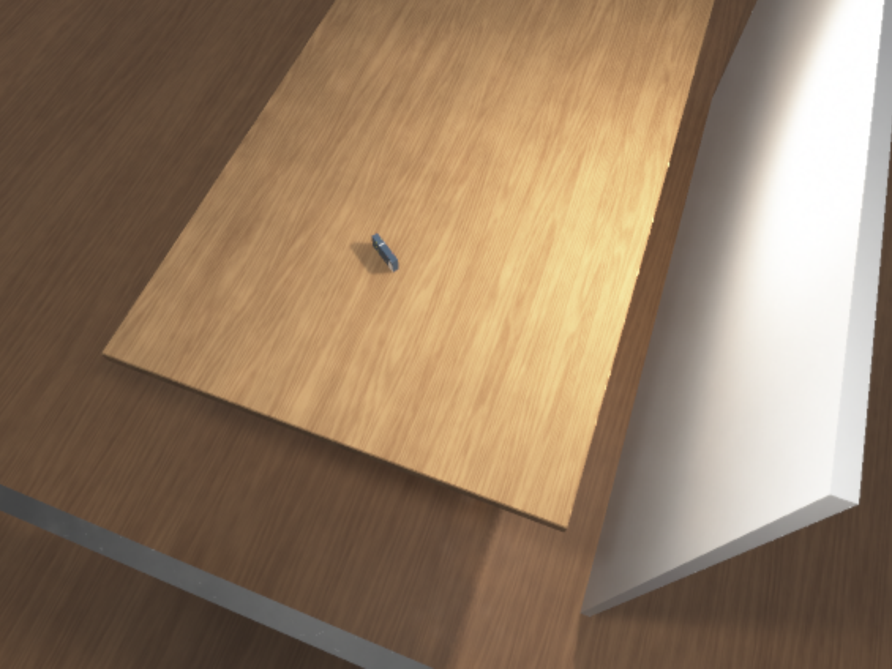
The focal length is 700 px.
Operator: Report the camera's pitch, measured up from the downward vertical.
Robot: Approximately 25 degrees
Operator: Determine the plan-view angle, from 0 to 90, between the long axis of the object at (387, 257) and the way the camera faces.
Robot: Approximately 35 degrees
